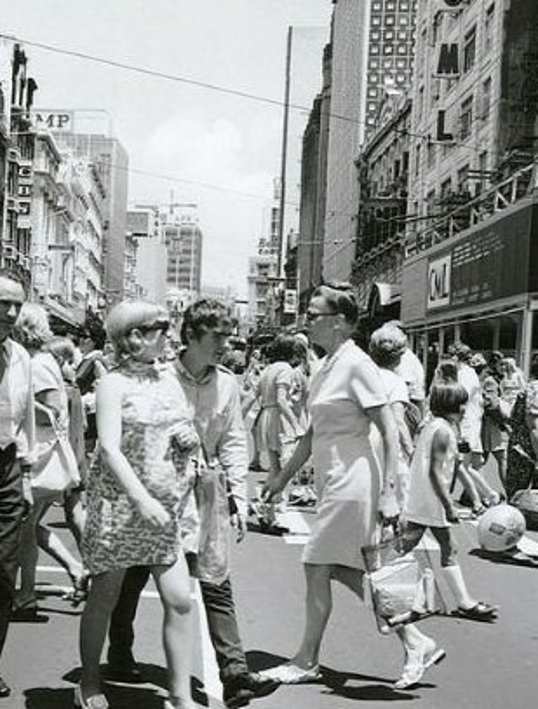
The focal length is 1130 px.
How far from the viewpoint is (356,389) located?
5294mm

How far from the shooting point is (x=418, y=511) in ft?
21.6

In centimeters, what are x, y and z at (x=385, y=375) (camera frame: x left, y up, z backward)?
(-77, -14, -756)

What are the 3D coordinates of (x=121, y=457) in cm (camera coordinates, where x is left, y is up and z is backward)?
(59, -41, -445)

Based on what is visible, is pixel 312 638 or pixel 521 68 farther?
pixel 521 68

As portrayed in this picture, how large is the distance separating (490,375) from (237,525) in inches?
497

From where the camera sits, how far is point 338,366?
212 inches

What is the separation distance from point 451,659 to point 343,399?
5.80ft

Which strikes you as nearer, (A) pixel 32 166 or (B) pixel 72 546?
(B) pixel 72 546

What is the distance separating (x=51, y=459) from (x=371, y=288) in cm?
5453

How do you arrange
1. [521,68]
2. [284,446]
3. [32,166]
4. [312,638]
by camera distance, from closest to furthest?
[312,638] < [284,446] < [521,68] < [32,166]

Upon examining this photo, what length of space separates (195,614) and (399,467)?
207 cm

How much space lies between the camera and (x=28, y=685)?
205 inches

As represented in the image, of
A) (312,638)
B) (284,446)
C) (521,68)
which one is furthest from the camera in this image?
(521,68)

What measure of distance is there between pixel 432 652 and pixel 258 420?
7.69 m

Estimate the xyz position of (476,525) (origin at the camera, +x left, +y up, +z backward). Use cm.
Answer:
(-200, -166, -1120)

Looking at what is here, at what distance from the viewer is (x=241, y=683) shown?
4.97 meters

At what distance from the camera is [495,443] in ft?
46.4

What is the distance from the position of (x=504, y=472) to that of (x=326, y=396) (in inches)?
263

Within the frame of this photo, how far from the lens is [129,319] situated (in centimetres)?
456

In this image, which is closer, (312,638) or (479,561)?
(312,638)

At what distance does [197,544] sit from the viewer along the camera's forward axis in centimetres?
491

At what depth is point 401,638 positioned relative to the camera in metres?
5.64
